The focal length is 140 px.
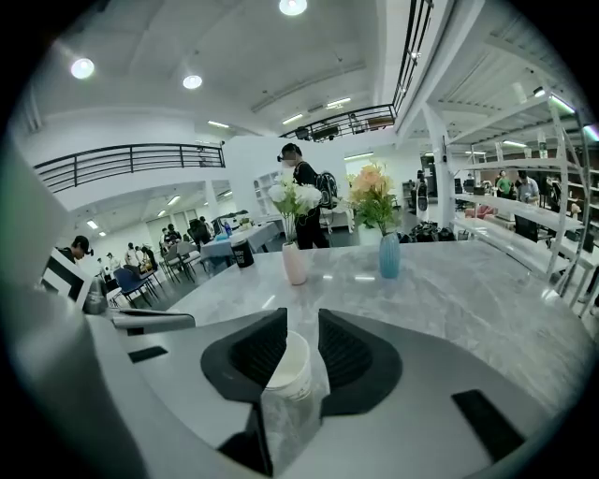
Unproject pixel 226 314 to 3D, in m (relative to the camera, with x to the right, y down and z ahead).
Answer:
(-0.207, 0.203, 0.337)

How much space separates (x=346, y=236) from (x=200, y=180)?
4.51 metres

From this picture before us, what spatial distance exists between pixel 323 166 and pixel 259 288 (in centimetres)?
360.4

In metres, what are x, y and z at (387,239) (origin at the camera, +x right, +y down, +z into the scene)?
(0.215, -0.006, 0.322)

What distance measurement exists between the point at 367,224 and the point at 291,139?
410.8 cm

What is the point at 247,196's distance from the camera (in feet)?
13.79

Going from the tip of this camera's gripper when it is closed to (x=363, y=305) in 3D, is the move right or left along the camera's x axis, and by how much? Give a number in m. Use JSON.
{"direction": "right", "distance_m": 0.144}

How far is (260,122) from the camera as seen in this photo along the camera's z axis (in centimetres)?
513.4

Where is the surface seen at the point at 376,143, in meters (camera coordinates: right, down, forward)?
(2.488, -3.267, 3.827)

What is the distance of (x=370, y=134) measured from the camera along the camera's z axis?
12.329 ft

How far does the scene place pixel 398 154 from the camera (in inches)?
155.33

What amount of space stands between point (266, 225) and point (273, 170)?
2707mm

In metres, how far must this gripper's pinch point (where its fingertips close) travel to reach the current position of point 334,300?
0.25

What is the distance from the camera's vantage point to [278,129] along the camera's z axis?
16.540 ft

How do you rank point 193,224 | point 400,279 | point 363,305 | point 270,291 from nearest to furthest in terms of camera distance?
1. point 363,305
2. point 400,279
3. point 270,291
4. point 193,224

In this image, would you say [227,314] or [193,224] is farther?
[193,224]

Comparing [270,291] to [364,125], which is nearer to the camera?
[270,291]

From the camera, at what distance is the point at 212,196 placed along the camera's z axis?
3989mm

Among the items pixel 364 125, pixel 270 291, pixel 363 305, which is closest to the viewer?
pixel 363 305

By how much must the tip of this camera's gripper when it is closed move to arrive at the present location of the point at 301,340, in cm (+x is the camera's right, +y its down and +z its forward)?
(0.7, 8.0, 6.2)

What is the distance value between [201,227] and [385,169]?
154.08 inches

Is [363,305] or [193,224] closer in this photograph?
[363,305]

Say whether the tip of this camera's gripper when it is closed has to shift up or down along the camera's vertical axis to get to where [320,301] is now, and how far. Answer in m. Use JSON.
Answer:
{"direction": "down", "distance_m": 0.096}

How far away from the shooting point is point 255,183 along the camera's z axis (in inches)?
157.79

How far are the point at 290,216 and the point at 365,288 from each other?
0.28 metres

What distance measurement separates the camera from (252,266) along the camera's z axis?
0.64m

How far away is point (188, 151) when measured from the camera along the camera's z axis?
313.7cm
